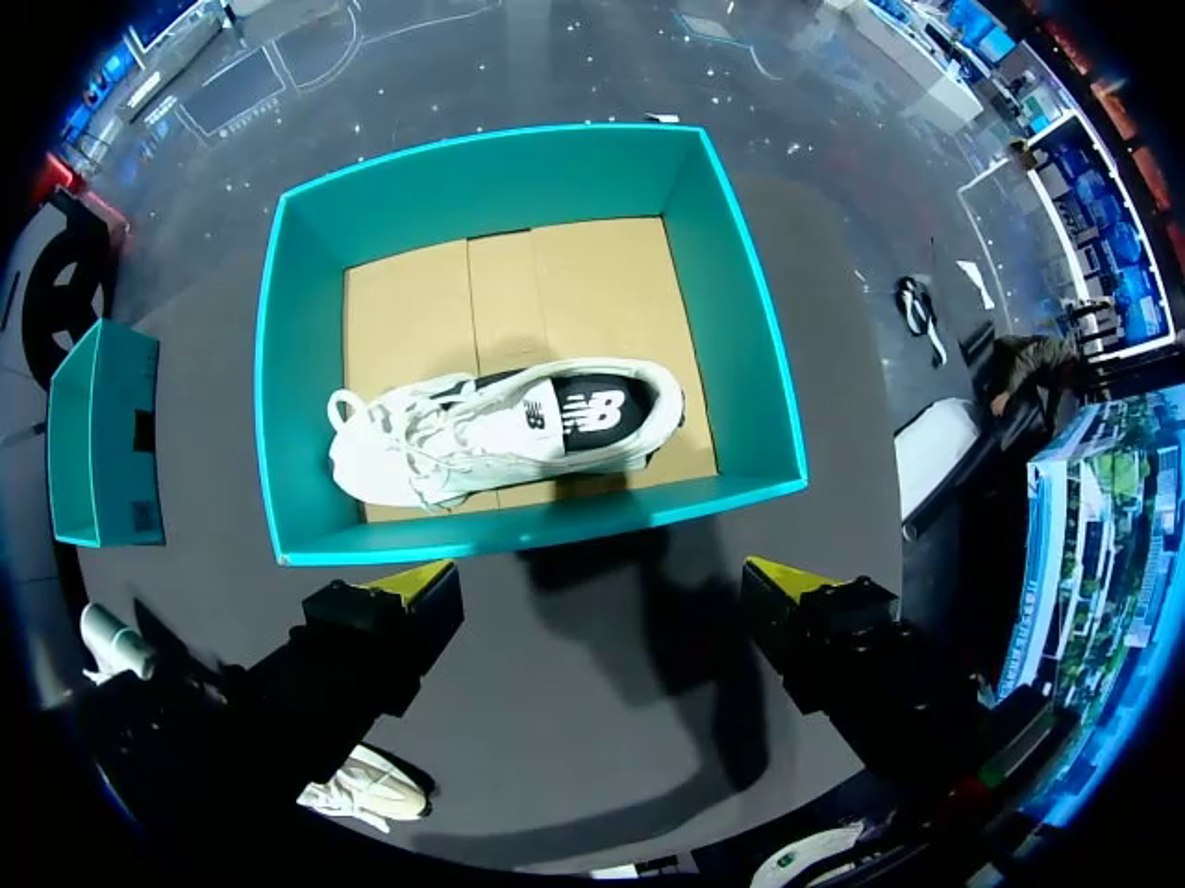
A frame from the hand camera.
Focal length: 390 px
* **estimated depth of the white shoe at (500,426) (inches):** 10.3
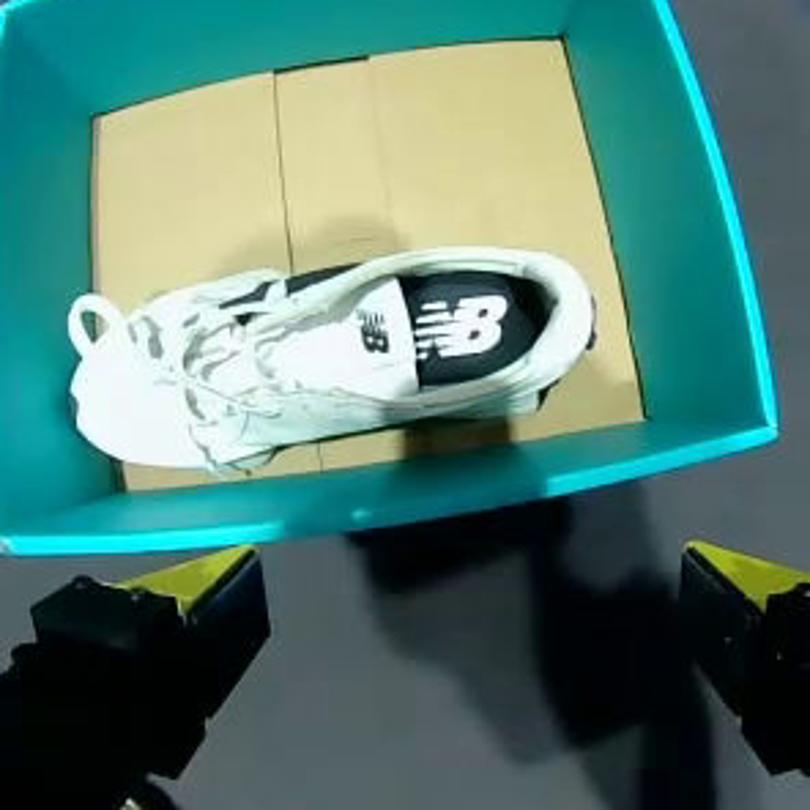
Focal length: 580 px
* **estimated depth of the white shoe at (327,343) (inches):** 10.3
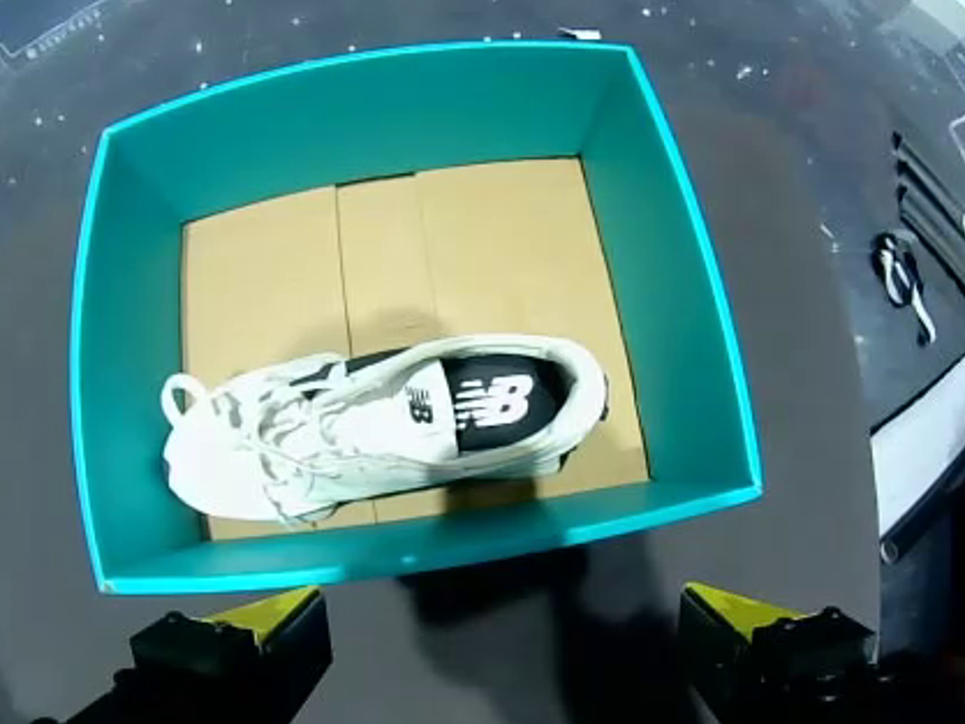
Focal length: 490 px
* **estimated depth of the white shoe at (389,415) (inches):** 10.3
